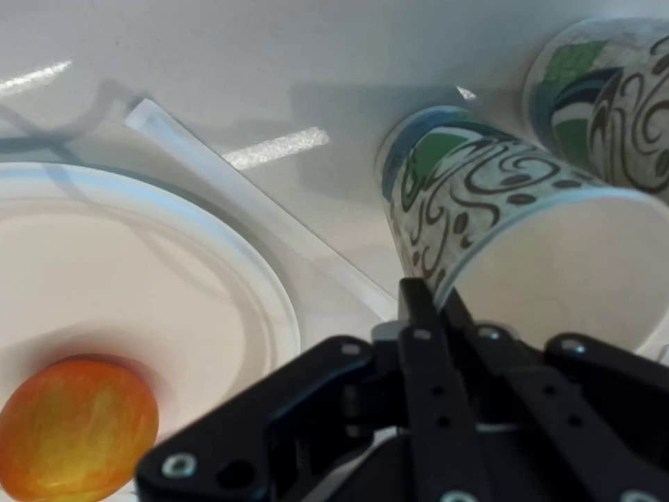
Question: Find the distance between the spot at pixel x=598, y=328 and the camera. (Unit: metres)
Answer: Its depth is about 0.187 m.

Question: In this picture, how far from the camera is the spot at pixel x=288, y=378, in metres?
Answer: 0.109 m, roughly.

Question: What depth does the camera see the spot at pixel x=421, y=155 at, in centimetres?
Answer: Depth: 20.4 cm.

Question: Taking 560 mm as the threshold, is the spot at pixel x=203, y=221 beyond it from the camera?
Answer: No

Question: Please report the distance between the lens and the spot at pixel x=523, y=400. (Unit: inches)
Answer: The spot at pixel x=523, y=400 sits about 3.7 in away.

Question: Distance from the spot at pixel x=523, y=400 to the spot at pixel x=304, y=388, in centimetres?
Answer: Close to 4.3 cm.

